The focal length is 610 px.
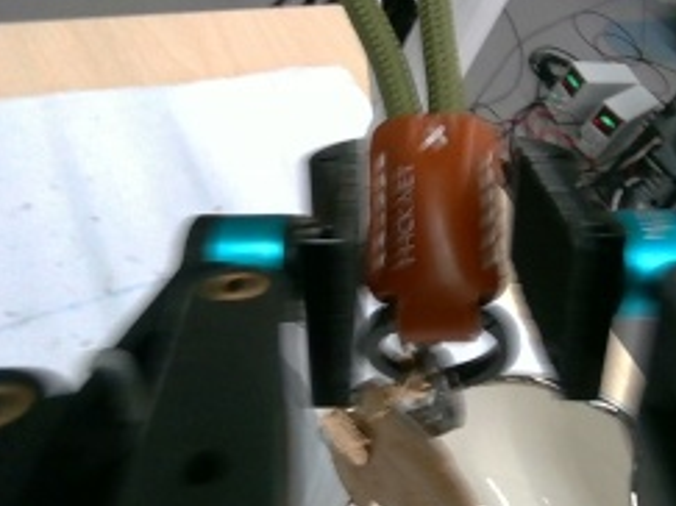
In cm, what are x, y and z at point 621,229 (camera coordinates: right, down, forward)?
(4.0, -0.3, 8.2)

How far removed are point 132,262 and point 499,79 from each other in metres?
1.577

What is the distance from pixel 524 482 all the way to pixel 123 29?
0.376 m

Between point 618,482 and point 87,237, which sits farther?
point 87,237

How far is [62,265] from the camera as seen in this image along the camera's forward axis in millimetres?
294

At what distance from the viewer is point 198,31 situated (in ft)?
1.445

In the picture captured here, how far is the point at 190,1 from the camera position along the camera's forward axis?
151.7 cm

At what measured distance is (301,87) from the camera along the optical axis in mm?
412

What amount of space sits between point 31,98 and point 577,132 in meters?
1.478

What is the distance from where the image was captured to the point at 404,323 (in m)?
0.104

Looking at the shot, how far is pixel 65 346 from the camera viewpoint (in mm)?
273

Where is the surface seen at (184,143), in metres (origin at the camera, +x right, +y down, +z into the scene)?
(-0.087, -0.064, 0.355)

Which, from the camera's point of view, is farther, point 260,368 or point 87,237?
point 87,237

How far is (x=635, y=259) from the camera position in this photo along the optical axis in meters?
0.079

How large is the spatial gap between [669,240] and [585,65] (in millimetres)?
1670

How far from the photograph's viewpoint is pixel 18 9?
1.345m

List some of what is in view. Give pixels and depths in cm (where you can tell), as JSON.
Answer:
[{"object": "pale wooden charm", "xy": [399, 468]}, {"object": "keychain", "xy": [432, 218], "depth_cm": 10.1}]
